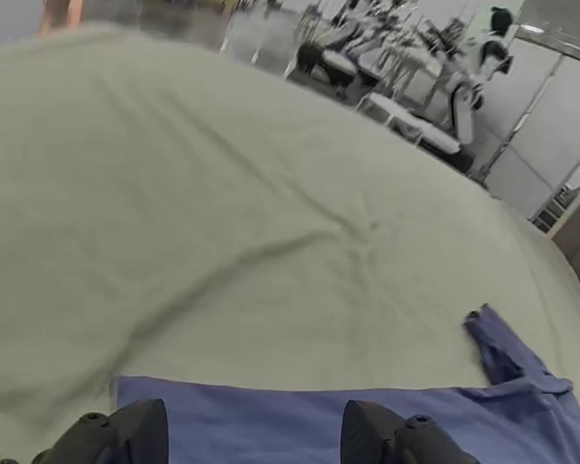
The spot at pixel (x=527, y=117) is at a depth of 2.876 m.
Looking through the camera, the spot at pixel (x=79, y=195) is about 0.279 m away.
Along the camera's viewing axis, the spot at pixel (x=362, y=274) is 0.376 m out.
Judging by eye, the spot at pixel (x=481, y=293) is 0.492 m from the camera.
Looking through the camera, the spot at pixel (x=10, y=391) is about 0.135 m away.
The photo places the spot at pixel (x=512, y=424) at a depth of 0.275 m.
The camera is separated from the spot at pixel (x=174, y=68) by 0.677 m.
